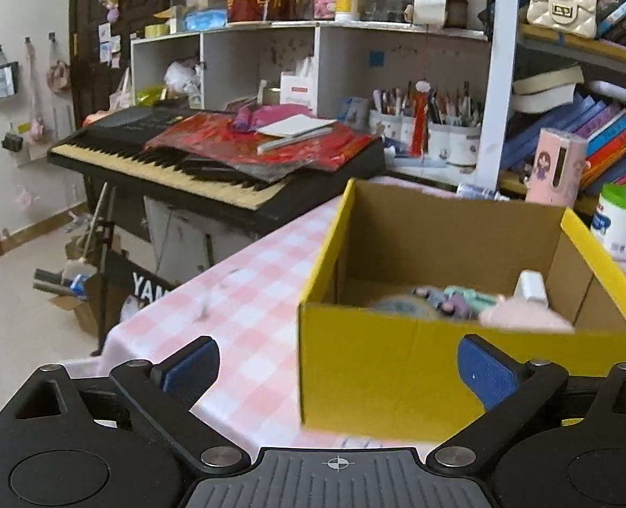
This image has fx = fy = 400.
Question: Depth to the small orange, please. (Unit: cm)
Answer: not in the image

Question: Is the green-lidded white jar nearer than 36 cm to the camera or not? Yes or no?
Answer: no

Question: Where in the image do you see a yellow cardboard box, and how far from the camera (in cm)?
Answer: [446, 377], 22.3 cm

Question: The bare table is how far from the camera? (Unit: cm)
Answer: bare table not visible

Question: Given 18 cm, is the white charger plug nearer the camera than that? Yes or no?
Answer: no

